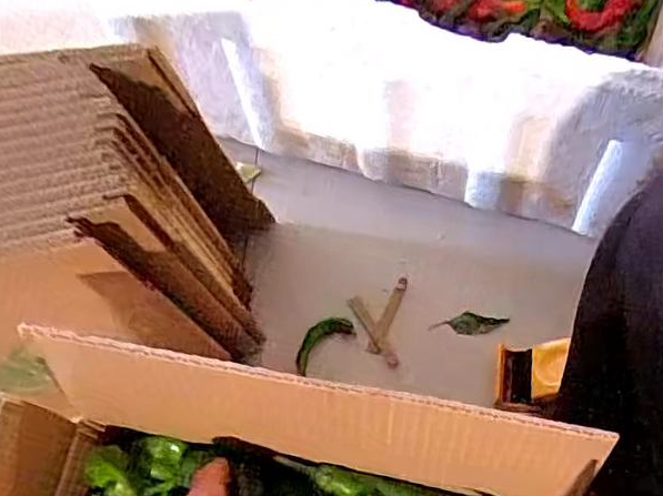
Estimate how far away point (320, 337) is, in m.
0.682
